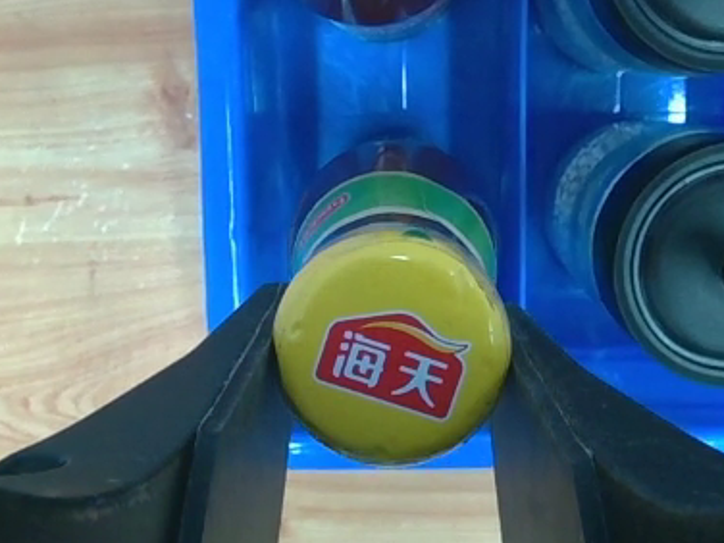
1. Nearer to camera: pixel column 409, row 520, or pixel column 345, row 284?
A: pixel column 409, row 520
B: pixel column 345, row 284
B
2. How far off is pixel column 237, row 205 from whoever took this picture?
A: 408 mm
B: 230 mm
B
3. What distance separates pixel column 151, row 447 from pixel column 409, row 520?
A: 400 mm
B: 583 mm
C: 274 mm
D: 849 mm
C
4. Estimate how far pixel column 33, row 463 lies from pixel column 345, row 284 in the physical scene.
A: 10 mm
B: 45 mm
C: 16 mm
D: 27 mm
B
